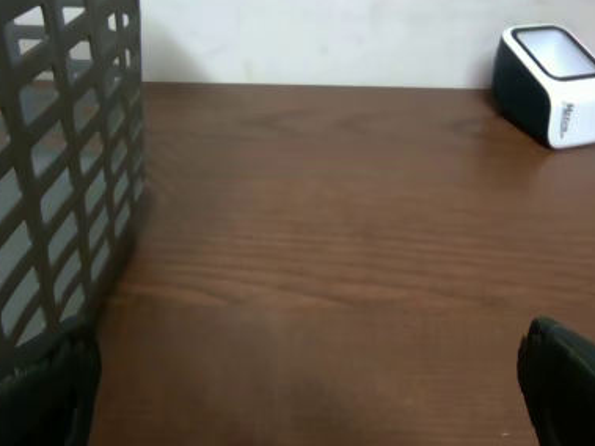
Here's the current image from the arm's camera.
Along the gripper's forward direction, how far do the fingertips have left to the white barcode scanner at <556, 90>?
Around 37.8 cm to go.
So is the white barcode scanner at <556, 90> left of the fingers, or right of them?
Right!
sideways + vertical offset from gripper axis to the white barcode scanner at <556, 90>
Move the gripper 22.9 cm right and 7.2 cm down.
